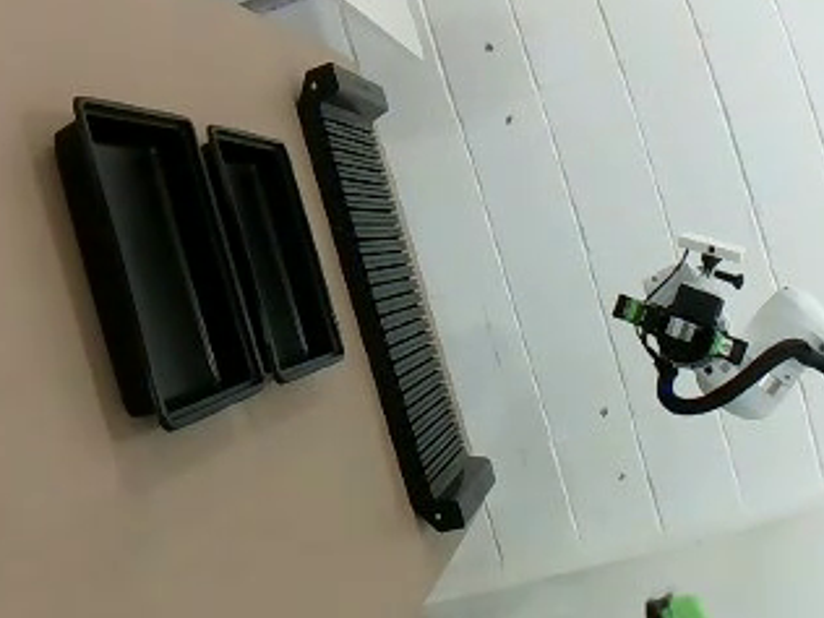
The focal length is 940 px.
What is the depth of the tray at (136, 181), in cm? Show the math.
True size ≈ 18.6 cm
Edges: (113, 106), (200, 417)
Size in pixels = √((200 - 113)² + (417 - 106)²) = 323 px
Depth = focal length × true size / size in pixels = 940 × 18.6 / 323 = 54.1 cm
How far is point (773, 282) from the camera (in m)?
1.945
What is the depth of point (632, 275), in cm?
201.5
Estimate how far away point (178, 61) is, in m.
0.669
